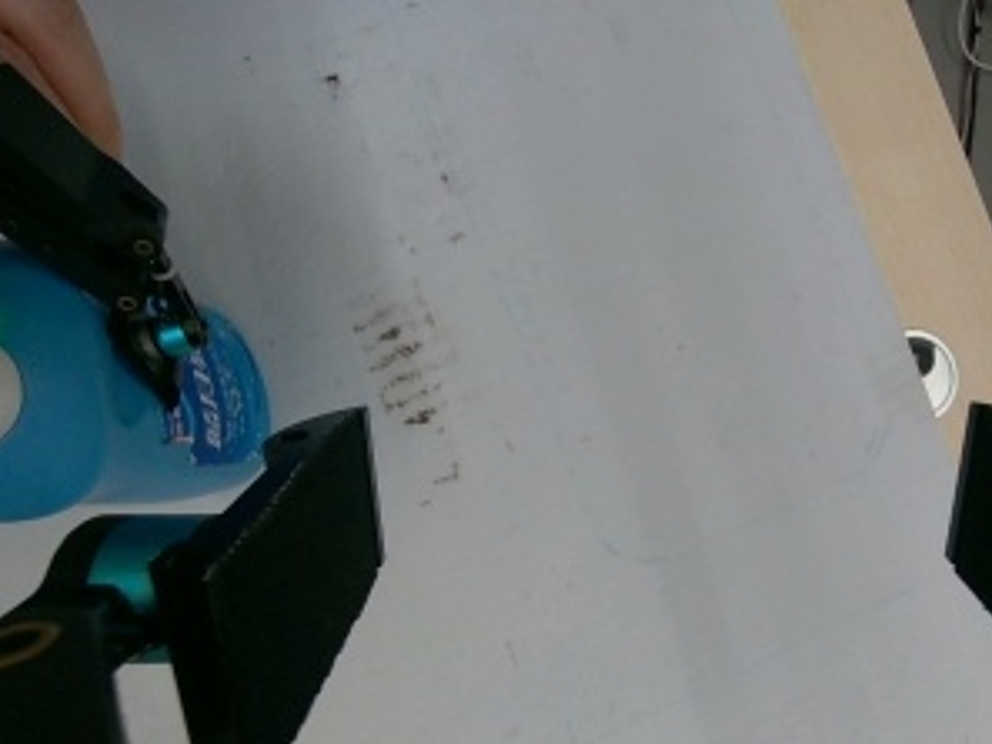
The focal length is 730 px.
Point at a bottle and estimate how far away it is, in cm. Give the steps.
Position in the image: (65, 438)
Edges: (36, 514), (103, 311)
Span in the image = √((103 − 36)² + (514 − 311)²) = 214 px
Physical span ≈ 6.2 cm
Distance = focal length × physical span ÷ span in the image = 730 × 6.2 ÷ 214 = 21.1 cm
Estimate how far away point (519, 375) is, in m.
0.381
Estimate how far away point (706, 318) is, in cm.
39.6
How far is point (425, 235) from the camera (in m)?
0.378
